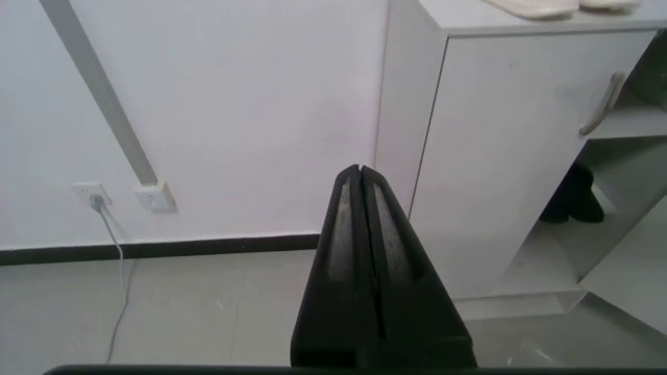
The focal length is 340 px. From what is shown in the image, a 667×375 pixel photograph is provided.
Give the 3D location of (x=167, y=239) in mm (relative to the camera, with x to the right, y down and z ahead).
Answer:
(-515, 150, 1066)

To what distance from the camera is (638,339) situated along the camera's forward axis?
98.1 cm

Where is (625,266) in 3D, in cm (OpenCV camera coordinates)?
(69.7, 17.6, 78.6)

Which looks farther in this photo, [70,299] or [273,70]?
[70,299]

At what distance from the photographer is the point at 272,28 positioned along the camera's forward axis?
683 millimetres

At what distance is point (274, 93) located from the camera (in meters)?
0.772

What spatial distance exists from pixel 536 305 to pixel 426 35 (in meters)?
0.945

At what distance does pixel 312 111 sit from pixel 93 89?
472 mm

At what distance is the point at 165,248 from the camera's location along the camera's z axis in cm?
108.5

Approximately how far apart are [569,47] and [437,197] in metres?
0.284

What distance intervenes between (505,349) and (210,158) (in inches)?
38.45

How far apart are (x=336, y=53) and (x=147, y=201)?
2.089 ft

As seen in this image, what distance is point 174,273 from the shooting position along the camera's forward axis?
3.552ft

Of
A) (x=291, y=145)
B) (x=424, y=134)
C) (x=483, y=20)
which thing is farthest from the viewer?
(x=291, y=145)

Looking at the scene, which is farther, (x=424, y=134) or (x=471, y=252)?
(x=471, y=252)

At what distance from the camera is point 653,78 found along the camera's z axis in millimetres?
687

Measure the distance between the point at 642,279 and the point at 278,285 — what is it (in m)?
0.940

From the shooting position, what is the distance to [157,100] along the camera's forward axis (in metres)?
0.763

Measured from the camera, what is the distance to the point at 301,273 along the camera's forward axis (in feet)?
3.544

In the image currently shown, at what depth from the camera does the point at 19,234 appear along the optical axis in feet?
3.320

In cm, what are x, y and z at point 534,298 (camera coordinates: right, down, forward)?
(62.8, 32.9, 103.2)

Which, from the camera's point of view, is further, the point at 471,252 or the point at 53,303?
the point at 53,303

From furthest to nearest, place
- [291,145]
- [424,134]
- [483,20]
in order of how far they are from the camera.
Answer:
[291,145], [424,134], [483,20]
